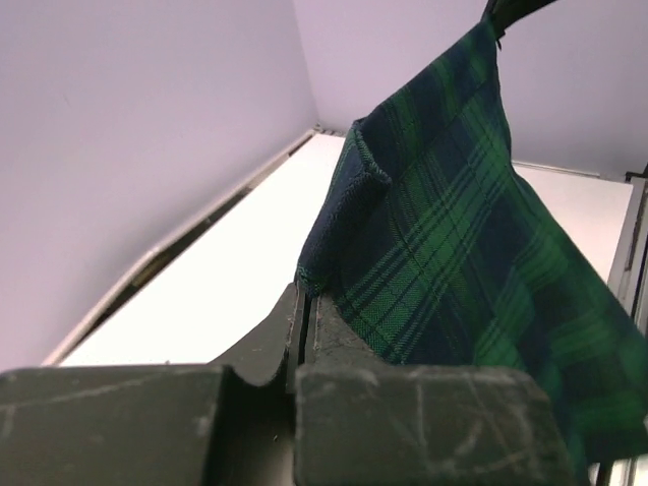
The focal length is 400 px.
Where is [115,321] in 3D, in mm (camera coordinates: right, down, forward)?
(-356, 134, 672)

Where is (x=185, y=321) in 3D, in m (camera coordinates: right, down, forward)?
(-0.225, 0.127, 0.642)

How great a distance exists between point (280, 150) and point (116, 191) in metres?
0.438

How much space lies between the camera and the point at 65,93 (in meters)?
0.596

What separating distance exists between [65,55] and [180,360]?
0.480 metres

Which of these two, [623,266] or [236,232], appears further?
[236,232]

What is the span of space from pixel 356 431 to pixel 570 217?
0.749m

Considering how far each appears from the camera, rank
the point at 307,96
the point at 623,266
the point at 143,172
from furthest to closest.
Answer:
the point at 307,96 > the point at 143,172 > the point at 623,266

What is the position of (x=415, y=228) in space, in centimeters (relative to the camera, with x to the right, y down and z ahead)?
(4.5, -0.8, 19.7)

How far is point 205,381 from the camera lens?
0.036 metres

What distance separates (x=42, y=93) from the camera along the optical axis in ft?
1.874

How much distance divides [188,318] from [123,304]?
0.539 feet

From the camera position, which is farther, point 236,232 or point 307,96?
point 307,96

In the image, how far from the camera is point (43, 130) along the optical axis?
0.586 meters

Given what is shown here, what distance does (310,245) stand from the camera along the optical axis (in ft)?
0.449

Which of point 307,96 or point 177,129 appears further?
point 307,96

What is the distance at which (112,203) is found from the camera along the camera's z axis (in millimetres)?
715

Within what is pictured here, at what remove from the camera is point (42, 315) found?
0.665 meters

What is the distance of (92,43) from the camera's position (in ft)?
1.979

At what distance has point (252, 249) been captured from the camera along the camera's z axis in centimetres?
73.8

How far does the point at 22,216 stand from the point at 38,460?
0.720 m

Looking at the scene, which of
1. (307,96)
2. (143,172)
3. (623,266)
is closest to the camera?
(623,266)

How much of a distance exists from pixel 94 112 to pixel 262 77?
0.390m
